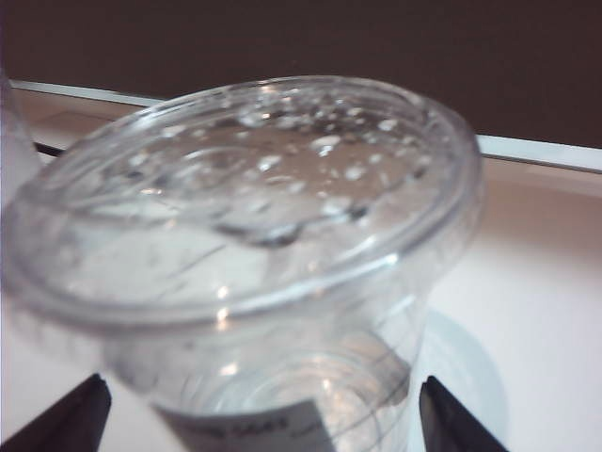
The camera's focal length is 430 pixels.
Out of the spot at (61, 73) and the cup near (255, 265), which is closer in?
cup near (255, 265)

Quick one: depth of the spot at (322, 208) (millimetres)? A rough figure will do. Digits only.
289

How far is the spot at (470, 51) from me, looking through this camera (millimetres)? A rough figure will do. Digits only.
281

The spot at (368, 26) and the spot at (435, 396): which of them is farther from the lens?
spot at (368, 26)

How far is the cup near (255, 265) away from the spot at (421, 369) (millimetres)? A rough figure will do. Digits only.
112

How far away does the spot at (421, 369) sit from the point where this was shot (millimetres)? A rough figure will do. Digits only.
182

How far away from the viewer does the spot at (26, 170) sit (millimetres)? A rough figure will do. Digits only.
258

